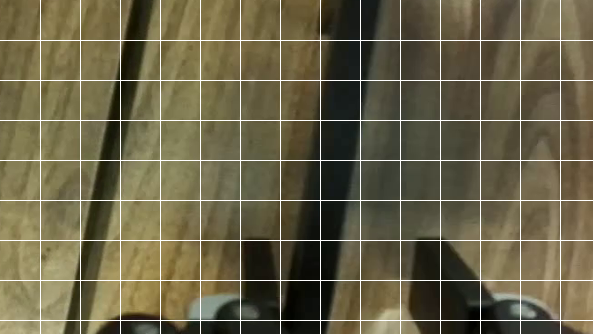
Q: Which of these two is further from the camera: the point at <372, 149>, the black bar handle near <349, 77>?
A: the point at <372, 149>
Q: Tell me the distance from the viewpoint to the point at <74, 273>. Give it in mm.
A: 165 mm
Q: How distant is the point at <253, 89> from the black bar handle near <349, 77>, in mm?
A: 34 mm
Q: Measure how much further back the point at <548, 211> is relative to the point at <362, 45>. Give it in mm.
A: 34 mm
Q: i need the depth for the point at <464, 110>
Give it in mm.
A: 192 mm
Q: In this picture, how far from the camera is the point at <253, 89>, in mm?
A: 181 mm
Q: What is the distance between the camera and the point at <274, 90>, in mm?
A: 182 mm
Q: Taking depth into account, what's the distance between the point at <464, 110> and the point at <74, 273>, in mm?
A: 115 mm
